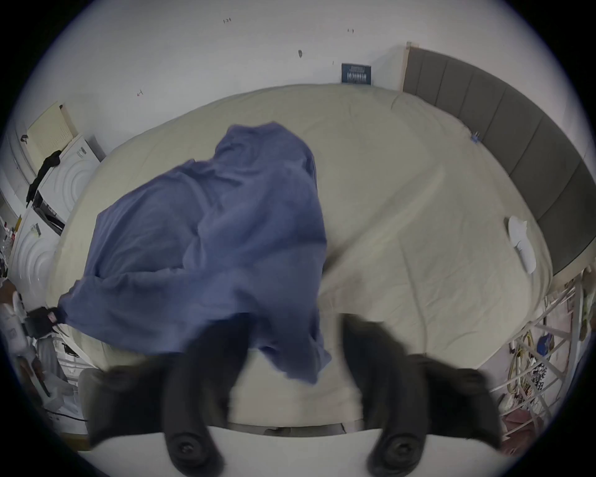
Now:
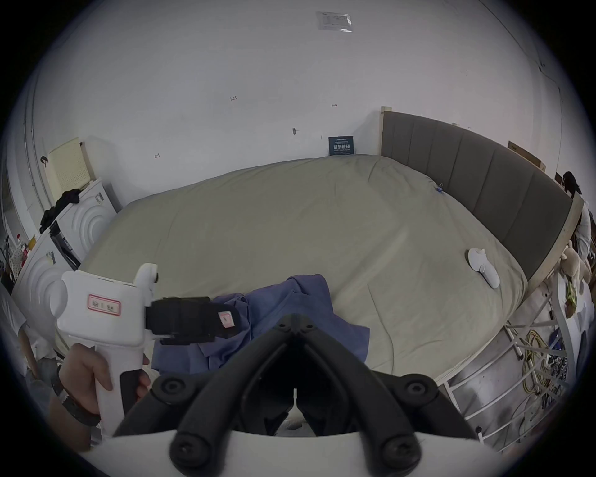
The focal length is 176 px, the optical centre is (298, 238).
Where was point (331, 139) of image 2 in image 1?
[344, 65]
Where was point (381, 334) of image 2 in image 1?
[413, 317]
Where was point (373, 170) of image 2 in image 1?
[396, 102]
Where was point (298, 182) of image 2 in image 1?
[302, 101]
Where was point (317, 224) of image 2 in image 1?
[325, 145]
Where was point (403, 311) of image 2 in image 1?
[443, 284]
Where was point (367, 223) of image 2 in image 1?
[394, 152]
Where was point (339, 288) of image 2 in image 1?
[358, 234]
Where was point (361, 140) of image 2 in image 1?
[380, 73]
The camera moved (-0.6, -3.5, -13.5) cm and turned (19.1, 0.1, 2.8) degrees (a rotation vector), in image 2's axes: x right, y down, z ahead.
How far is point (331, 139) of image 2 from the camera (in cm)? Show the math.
In image 1: (344, 65)
Lens distortion: too large to triangulate
Depth: about 104.6 cm
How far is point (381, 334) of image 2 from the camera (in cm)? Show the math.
In image 1: (413, 317)
Lens distortion: too large to triangulate
Depth: about 26.5 cm
